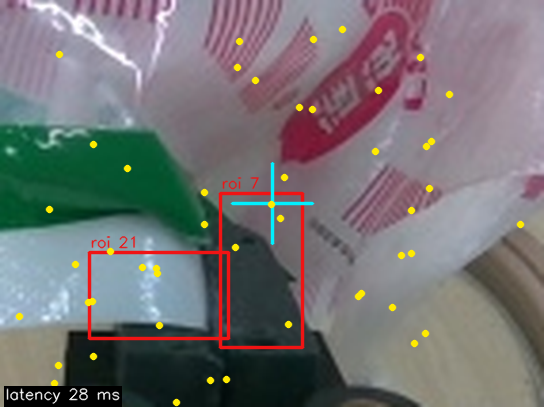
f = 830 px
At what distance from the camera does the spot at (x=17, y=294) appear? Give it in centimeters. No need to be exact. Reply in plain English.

Roughly 9cm from the viewpoint.

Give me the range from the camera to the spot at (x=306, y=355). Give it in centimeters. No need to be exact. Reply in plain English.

8cm from the camera.

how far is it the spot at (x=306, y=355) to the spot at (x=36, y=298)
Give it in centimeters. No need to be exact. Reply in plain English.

Roughly 3cm in a straight line.

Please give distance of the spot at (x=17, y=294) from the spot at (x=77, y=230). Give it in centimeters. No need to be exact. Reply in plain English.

Close to 1cm.

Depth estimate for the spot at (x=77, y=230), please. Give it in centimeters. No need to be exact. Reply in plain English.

10cm from the camera.

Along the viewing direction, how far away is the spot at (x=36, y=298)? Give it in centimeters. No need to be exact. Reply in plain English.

Looks like 9cm.

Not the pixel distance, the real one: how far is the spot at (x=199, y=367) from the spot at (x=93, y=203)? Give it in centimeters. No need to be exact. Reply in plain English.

They're about 3cm apart.

